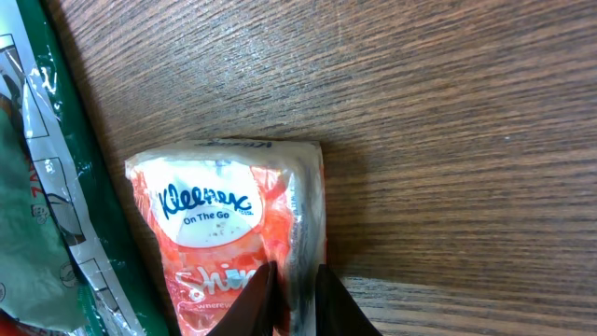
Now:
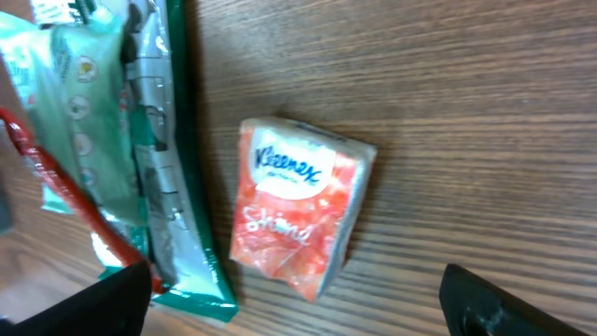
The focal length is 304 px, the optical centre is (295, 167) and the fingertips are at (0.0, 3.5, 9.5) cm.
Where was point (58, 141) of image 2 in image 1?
out of view
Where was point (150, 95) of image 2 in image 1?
[47, 181]
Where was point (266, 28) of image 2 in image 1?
[164, 78]
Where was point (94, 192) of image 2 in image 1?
[4, 308]
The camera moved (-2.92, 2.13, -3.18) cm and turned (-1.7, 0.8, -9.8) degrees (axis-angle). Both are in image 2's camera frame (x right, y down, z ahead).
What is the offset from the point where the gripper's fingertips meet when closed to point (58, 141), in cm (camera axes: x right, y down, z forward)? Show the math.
Same point in image 1: out of view, so can't triangulate
Depth: about 15.6 cm
Right of the camera: about -12.4 cm
Down from the camera: about -1.4 cm
Offset = (right, down, depth) - fingertips = (-12.4, -1.4, 15.6) - (0.0, 3.5, 9.5) = (-12.4, -4.9, 6.1) cm
If I closed now, would that point be between the fingertips? no
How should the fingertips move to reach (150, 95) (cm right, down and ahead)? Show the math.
Same point in image 1: (47, 181)
Lens distortion: small
Without the rotation = (47, 181) rotated by (1.7, -0.8, 9.8) degrees = (42, 129)
Disparity in x = 42 - 150 = -108 px
Pixels from centre = 42 - 295 = -253 px
Depth = (focal length * move right - pixels from centre * move ahead) / disparity = (304 * (-2.92) - (-253) * (-3.18)) / (-108) = (-887.68 - 804.54) / (-108) = -1692.22 / (-108) = 15.7 cm
Right of the camera = (x - centre x) * depth / focal length = (150 - 295) * 15.7 / 304 = -7.5 cm
Down from the camera = (y - centre y) * depth / focal length = (95 - 167) * 15.7 / 304 = -3.7 cm
Offset = (right, down, depth) - fingertips = (-7.5, -3.7, 15.7) - (0.0, 3.5, 9.5) = (-7.5, -7.2, 6.2) cm
If I closed now, would that point be between the fingertips? no
